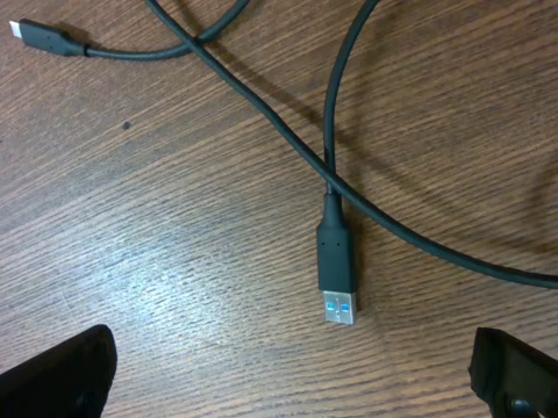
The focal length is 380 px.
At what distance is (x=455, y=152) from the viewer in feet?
0.447

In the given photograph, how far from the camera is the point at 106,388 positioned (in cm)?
9.3

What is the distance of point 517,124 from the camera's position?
13.0cm

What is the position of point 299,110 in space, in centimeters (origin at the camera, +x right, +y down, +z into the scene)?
(0.9, -4.1, 15.6)

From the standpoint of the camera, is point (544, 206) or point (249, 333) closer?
point (544, 206)

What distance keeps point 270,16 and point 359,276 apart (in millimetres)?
116

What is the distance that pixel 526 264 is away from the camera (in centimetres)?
12.8

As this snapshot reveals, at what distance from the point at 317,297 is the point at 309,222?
31 millimetres

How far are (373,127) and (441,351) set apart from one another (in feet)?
0.291

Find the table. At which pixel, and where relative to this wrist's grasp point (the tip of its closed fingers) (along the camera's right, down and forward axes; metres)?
(164, 289), offset (-0.057, 0.002, 0.080)

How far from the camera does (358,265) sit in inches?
5.78

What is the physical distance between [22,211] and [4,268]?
0.033m

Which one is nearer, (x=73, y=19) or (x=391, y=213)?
(x=391, y=213)

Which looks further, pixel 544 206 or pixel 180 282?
pixel 180 282

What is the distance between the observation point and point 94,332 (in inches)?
3.51

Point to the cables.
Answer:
[334, 256]

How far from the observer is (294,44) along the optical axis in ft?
0.516

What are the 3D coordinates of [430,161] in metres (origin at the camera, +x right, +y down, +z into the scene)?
(0.057, -0.018, 0.139)

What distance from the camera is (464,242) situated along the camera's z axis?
13.5 cm
